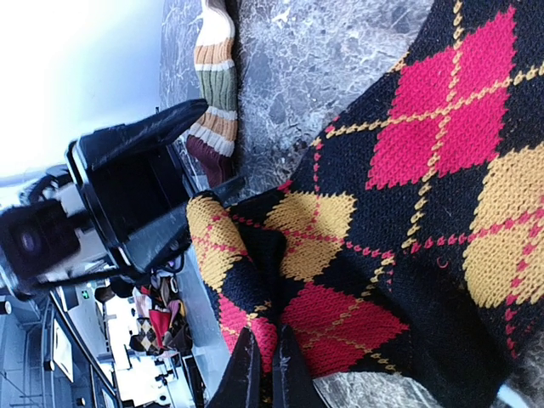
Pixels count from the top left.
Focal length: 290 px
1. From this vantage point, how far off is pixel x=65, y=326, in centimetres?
about 275.9 centimetres
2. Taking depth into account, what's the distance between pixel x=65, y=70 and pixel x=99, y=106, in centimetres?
about 12.0 centimetres
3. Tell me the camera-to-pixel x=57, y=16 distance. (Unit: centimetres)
about 40.7 centimetres
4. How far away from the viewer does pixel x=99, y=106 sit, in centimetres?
about 55.9 centimetres
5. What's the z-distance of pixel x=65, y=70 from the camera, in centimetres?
about 47.6 centimetres
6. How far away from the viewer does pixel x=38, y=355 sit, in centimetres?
about 232.8 centimetres
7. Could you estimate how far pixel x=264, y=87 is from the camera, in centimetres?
about 15.7 centimetres
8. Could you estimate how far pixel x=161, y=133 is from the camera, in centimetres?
about 15.0 centimetres
